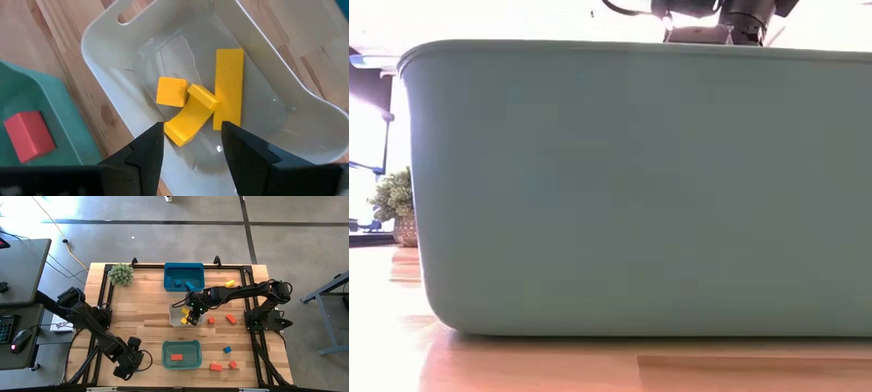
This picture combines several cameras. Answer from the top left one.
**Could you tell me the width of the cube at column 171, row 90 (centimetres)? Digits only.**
3.3

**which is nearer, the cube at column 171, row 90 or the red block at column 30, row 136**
cube

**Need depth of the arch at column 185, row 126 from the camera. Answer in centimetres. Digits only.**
19.4

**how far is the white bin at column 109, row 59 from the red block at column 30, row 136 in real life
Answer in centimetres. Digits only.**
15.6

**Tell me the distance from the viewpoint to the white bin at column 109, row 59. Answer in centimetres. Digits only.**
18.5

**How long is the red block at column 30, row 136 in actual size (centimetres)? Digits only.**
6.2

